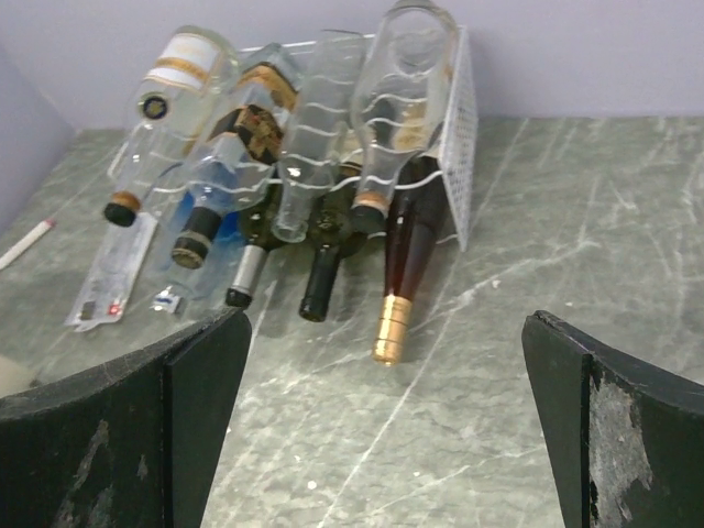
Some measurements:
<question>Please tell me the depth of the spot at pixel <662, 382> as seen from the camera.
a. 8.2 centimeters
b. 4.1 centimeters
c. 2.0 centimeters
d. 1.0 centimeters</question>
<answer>a</answer>
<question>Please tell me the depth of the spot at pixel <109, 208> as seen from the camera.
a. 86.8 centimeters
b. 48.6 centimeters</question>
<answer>b</answer>
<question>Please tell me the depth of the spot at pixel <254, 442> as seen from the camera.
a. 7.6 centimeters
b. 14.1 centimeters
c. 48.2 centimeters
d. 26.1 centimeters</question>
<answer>c</answer>
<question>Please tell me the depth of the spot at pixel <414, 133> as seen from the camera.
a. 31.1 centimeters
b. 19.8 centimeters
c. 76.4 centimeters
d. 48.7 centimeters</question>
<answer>d</answer>
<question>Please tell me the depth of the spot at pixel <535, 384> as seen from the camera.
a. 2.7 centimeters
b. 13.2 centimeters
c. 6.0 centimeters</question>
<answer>b</answer>
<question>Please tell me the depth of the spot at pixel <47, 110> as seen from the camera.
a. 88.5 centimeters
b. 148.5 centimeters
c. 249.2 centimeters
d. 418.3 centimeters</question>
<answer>a</answer>
